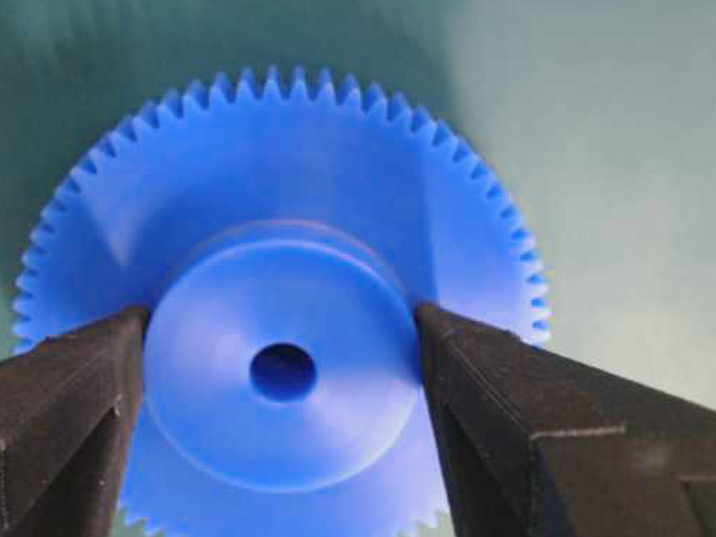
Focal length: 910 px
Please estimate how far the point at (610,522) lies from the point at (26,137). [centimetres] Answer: approx 14.1 centimetres
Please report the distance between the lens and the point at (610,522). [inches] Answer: I'd estimate 3.5 inches.
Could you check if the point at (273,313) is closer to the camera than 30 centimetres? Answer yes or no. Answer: yes
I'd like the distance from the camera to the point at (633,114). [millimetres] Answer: 188 millimetres from the camera.
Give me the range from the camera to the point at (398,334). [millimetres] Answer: Roughly 156 millimetres from the viewpoint.
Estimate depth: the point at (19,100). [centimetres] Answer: 17.9 centimetres.
